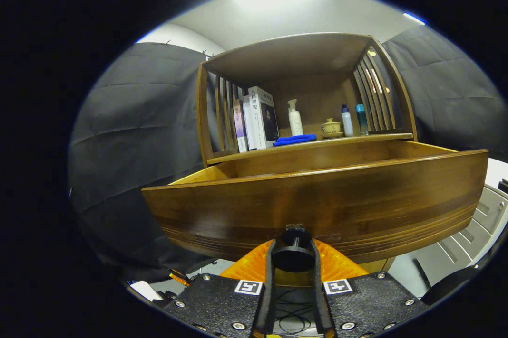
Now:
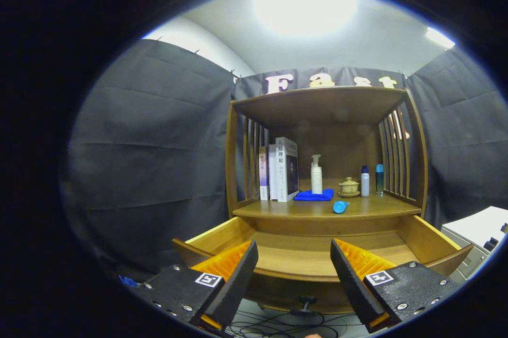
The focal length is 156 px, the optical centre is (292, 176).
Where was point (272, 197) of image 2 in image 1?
[251, 146]
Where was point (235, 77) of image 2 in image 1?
[207, 56]
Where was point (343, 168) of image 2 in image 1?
[322, 114]
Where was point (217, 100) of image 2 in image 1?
[191, 78]
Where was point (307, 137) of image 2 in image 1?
[282, 89]
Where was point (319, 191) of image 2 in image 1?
[299, 133]
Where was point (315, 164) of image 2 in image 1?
[292, 109]
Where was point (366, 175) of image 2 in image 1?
[346, 114]
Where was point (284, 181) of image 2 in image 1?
[261, 126]
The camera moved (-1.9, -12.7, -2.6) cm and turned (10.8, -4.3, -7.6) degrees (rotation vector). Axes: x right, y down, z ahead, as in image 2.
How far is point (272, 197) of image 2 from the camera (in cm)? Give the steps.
In image 1: (251, 146)
Lens distortion: too large to triangulate
Depth by eye ≈ 60.7 cm
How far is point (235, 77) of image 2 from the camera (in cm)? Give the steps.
In image 1: (207, 56)
Lens distortion: too large to triangulate
Depth by eye ≈ 135.0 cm
